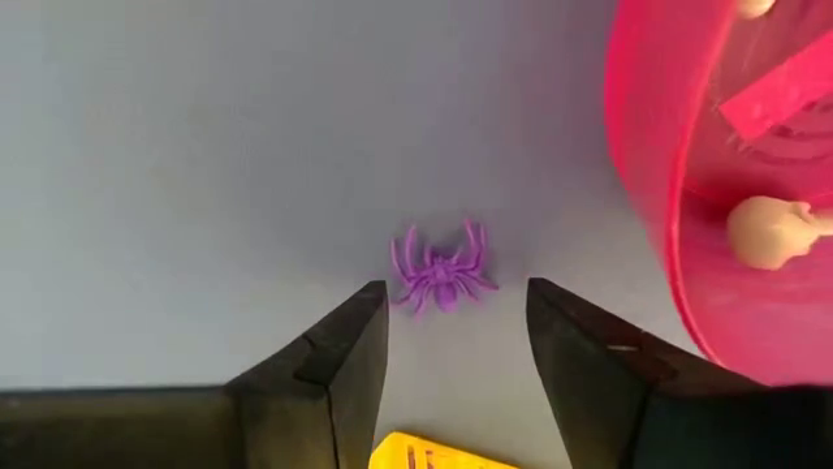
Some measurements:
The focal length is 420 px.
Along the gripper's pointing direction, the purple spider trinket lies ahead of the fingertips by 0.7 centimetres.
The pink bowl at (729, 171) is at a depth of 9.6 centimetres.
Measured at the fingertips, my distance to the cream skull is 7.3 centimetres.
To center on the pink bowl, the arm must translate right.
